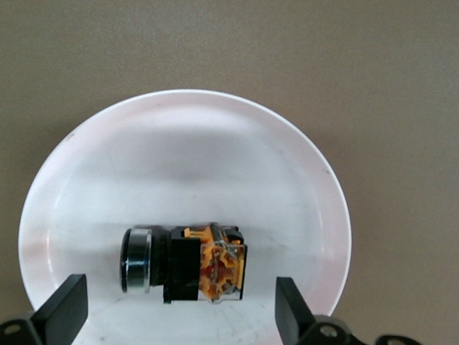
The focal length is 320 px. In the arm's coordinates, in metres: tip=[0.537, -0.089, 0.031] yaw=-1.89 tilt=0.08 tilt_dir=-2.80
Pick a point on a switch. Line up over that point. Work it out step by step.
Switch: at (184, 263)
Going straight down, the gripper lands at: (184, 278)
Error right in the picture ~ 0.001 m
Error up in the picture ~ 0.008 m
Picture right, in the arm's axes = (cos(yaw), sin(yaw)) = (cos(-1.89), sin(-1.89)) = (-0.314, -0.949)
Picture up, in the arm's axes = (-sin(yaw), cos(yaw)) = (0.949, -0.314)
Move = error right * picture right + error up * picture up = 0.001 * (-0.314, -0.949) + 0.008 * (0.949, -0.314) = (0.007, -0.003) m
New position = tip + move = (0.537, -0.089) + (0.007, -0.003) = (0.544, -0.092) m
Distance to move = sqrt(0.007**2 + (-0.003)**2) = 0.008 m
Lined up before moving (within 0.02 m)? 0.008 < 0.02, so yes
